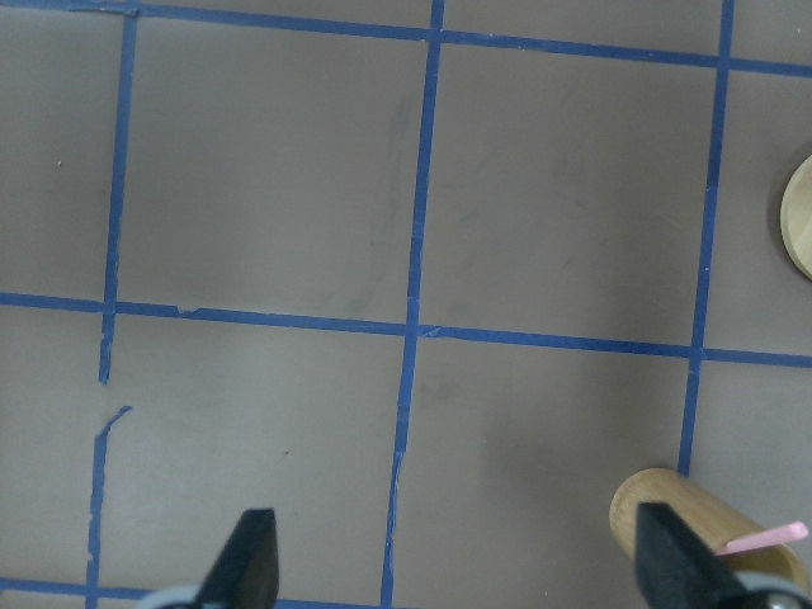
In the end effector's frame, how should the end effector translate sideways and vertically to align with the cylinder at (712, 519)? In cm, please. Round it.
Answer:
You'd move 19 centimetres to the right and 11 centimetres down.
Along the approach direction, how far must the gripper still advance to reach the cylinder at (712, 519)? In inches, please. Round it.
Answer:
Still 9 inches.
